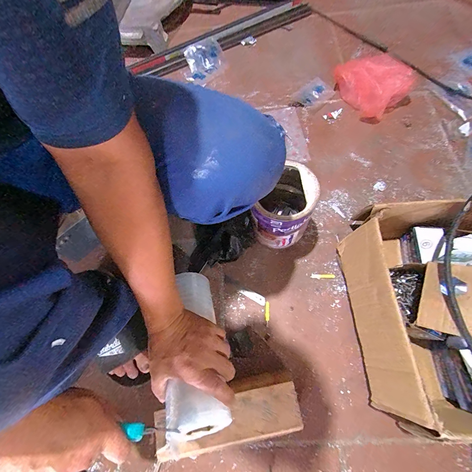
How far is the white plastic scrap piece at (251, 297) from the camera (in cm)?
55.0
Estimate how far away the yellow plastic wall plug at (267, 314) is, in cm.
52.9
